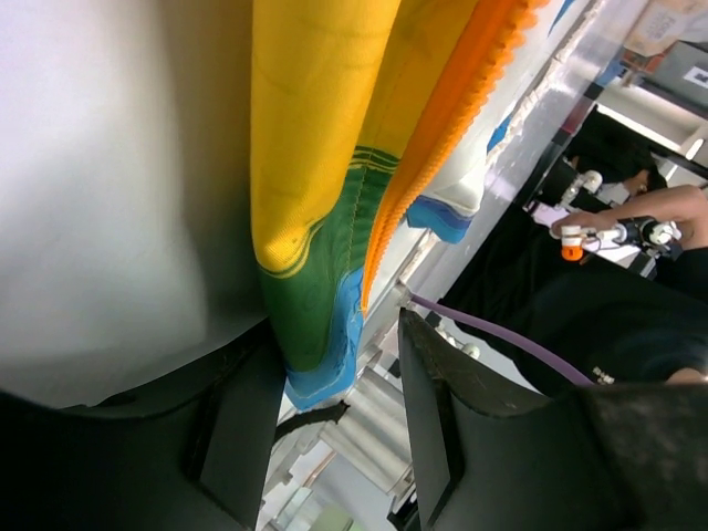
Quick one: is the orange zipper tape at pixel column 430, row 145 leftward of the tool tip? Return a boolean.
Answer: false
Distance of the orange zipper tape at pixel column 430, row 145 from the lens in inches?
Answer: Seen from the camera, the orange zipper tape at pixel column 430, row 145 lies at a depth of 3.8 inches.
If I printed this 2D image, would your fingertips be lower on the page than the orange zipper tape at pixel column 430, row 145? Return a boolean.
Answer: True.
